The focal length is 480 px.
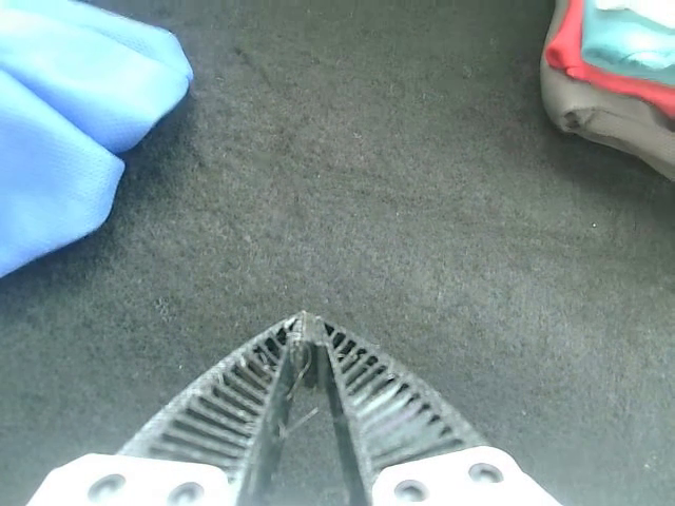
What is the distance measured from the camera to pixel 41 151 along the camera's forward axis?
0.173m

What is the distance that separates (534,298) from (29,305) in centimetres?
18.9

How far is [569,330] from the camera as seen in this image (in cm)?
18.7

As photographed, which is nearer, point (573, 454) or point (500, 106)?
point (573, 454)

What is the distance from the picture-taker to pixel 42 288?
0.571ft

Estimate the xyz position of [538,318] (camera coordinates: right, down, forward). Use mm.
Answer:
(80, 29, 188)

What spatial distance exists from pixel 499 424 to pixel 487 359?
0.022 meters

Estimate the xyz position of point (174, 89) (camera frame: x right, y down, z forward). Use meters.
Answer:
(-0.067, -0.066, 0.204)

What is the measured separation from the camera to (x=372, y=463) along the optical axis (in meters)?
0.080

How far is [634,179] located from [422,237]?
10.9 centimetres

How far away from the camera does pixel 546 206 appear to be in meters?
0.211

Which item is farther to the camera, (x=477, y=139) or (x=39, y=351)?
(x=477, y=139)

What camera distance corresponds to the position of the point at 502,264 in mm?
197

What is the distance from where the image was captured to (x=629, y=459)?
0.169 metres

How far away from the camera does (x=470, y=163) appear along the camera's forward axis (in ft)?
0.713

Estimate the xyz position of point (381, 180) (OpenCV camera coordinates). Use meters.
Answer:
(0.021, -0.028, 0.208)

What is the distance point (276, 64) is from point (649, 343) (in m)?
0.200

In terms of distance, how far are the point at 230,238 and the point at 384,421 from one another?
0.117m

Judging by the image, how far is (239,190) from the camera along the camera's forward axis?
199 millimetres

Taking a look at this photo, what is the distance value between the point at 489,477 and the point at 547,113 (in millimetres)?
190

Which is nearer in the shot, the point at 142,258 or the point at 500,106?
the point at 142,258
